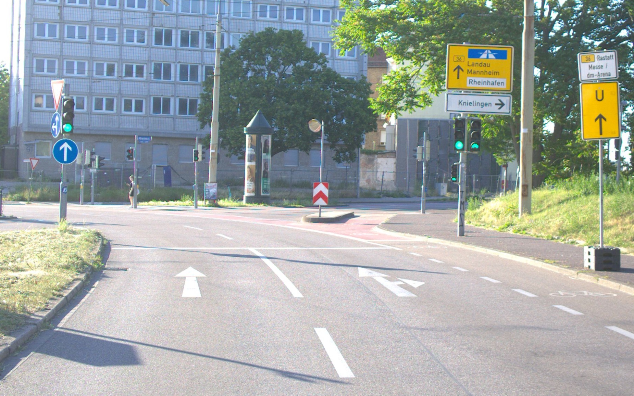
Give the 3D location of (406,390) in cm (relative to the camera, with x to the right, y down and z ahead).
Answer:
(66, 140, 862)

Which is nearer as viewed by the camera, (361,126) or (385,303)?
(385,303)

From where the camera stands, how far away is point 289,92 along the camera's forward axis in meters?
78.6

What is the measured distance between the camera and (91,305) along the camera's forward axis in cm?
1386

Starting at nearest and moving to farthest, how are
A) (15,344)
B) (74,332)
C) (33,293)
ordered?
(15,344), (74,332), (33,293)

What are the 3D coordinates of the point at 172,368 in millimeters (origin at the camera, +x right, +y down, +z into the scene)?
(-1164, 1364, 9435)

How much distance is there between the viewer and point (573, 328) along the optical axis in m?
12.4

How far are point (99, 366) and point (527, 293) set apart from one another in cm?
786

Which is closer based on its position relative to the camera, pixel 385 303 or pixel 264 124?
pixel 385 303

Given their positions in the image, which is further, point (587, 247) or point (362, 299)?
point (587, 247)

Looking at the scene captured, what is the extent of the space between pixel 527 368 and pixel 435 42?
42.9 m

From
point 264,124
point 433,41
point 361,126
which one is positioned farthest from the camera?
point 361,126

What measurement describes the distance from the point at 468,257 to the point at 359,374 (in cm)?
1390

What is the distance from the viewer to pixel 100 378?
9.03 m

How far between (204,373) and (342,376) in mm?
1074

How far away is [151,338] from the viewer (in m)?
11.2

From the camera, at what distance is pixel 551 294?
52.0 feet

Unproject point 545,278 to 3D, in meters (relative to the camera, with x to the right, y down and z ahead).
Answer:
(3.56, 1.24, 18.30)

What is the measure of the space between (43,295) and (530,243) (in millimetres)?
14864

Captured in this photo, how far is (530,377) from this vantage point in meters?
9.16

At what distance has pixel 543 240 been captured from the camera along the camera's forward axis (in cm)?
2785

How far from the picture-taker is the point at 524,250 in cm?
2341

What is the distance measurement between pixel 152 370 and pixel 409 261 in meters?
12.8
